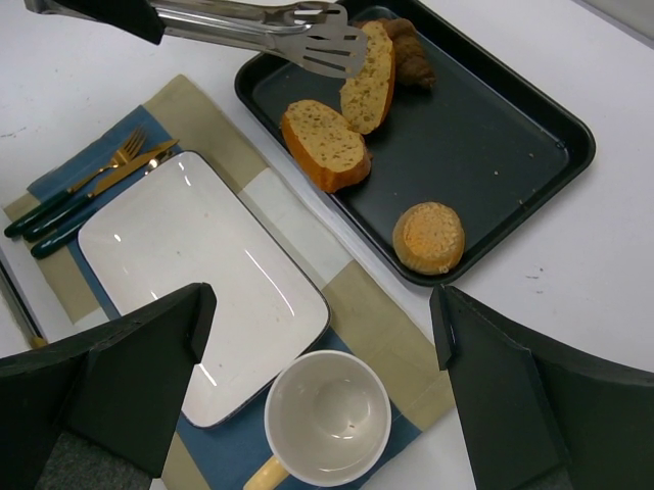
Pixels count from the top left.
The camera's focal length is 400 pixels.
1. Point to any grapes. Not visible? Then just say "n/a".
n/a
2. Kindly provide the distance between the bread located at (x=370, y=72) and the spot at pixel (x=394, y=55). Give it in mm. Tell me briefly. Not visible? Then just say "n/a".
29 millimetres or so.
